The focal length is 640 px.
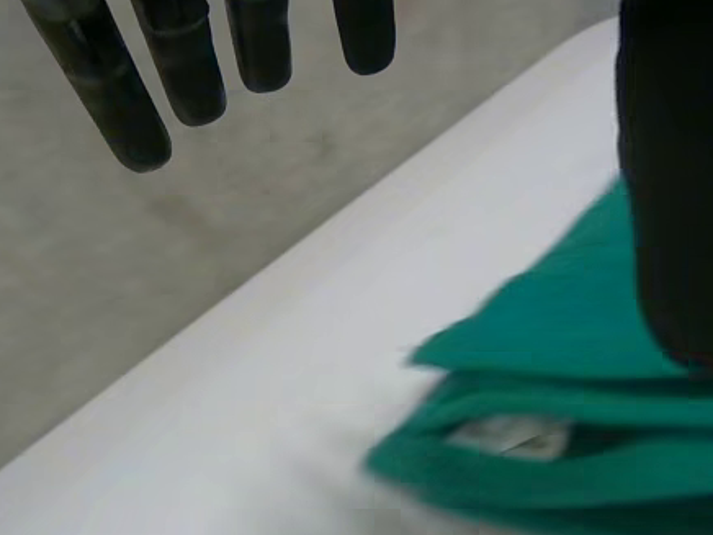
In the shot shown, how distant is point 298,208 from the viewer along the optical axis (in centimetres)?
70.5

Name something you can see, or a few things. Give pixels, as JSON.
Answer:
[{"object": "small white tag", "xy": [514, 437]}]

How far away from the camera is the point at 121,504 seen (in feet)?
1.23

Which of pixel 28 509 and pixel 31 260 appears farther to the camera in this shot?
pixel 31 260

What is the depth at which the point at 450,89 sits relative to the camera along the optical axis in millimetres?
801

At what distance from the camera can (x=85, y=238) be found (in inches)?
23.74

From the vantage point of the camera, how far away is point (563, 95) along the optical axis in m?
0.63

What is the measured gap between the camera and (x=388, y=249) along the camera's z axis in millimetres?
511

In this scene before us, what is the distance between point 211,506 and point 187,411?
0.441 feet

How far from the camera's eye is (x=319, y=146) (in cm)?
71.6

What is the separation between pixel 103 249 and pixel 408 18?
17.27 inches

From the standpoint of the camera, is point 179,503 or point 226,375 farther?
point 226,375

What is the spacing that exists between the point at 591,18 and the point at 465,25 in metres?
0.24

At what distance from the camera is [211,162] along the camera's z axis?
658 millimetres

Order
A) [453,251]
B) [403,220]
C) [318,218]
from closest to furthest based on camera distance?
[453,251], [403,220], [318,218]

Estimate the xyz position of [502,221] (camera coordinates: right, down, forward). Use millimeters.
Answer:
(99, -31, 433)

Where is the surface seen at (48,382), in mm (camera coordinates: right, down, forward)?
(-282, 105, 591)

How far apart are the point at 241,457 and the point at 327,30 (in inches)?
20.42
